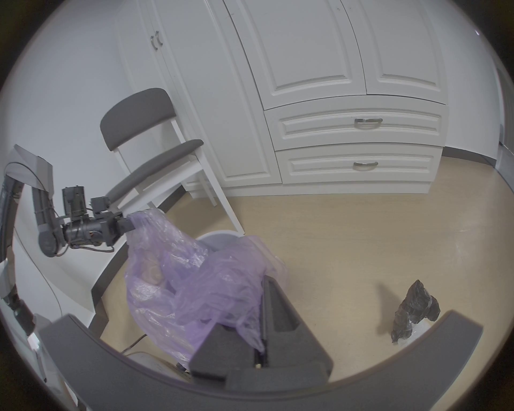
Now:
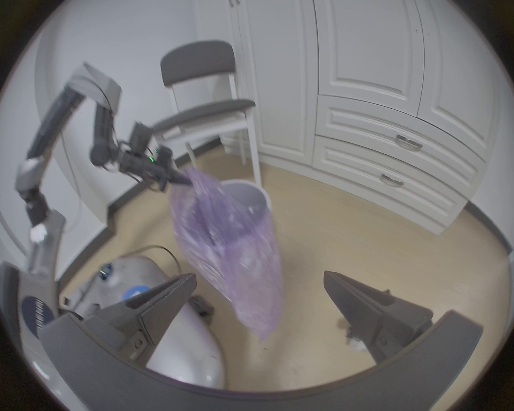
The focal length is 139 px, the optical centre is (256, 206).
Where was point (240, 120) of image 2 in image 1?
[195, 162]
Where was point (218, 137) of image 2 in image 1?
[180, 186]
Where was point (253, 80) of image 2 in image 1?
[196, 118]
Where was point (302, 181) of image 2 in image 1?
[278, 201]
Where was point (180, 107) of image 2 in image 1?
[131, 168]
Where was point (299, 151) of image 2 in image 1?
[265, 173]
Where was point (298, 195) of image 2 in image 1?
[280, 217]
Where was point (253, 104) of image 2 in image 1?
[201, 143]
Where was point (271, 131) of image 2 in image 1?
[229, 163]
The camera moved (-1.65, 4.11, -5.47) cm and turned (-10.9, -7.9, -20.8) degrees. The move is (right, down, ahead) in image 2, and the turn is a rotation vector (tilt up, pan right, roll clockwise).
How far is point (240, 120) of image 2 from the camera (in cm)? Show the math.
In image 1: (195, 162)
Lens distortion: too large to triangulate
Depth by eye ≈ 44.8 cm
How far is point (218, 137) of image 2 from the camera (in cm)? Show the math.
In image 1: (180, 186)
Lens distortion: too large to triangulate
Depth by eye ≈ 128.4 cm
